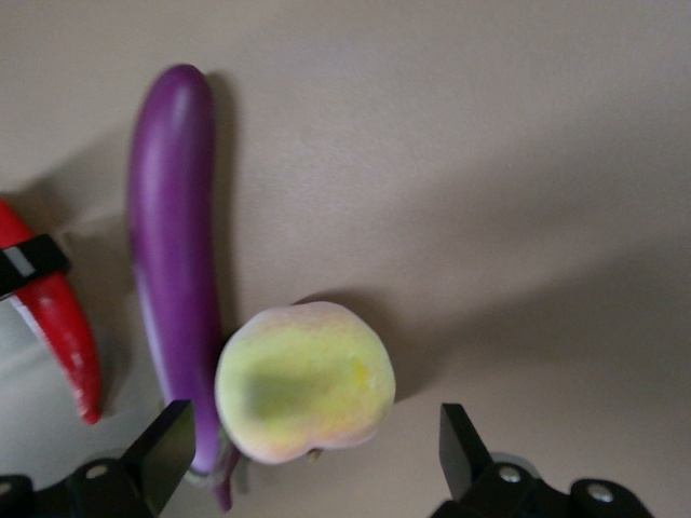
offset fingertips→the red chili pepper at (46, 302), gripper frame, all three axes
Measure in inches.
Left: 6.3 inches, then up: 1.1 inches, then forward: 3.0 inches.
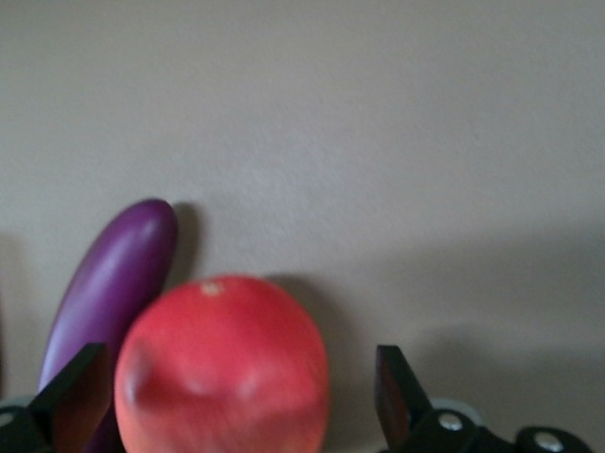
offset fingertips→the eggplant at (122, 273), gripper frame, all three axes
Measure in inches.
Left: 2.2 inches, then up: 0.8 inches, then forward: 1.2 inches.
